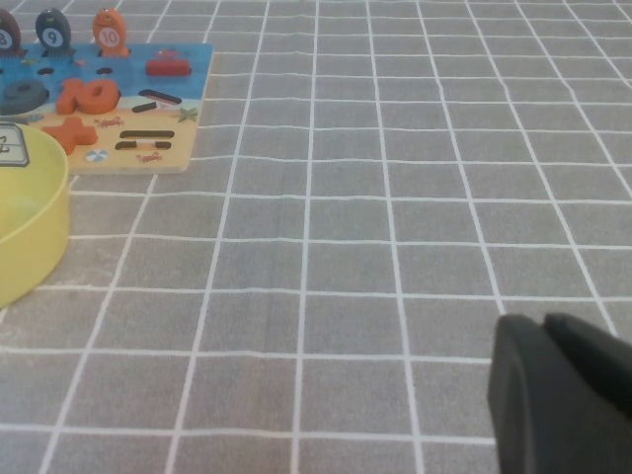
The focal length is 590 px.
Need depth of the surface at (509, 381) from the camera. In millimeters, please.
~107 mm
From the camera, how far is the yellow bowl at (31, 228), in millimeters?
~267 mm
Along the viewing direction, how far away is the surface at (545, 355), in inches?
~3.7 in
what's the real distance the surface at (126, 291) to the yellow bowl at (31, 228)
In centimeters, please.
~5.5 cm
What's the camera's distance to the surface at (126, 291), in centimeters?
~29.9 cm
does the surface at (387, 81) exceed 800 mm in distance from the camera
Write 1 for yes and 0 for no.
0
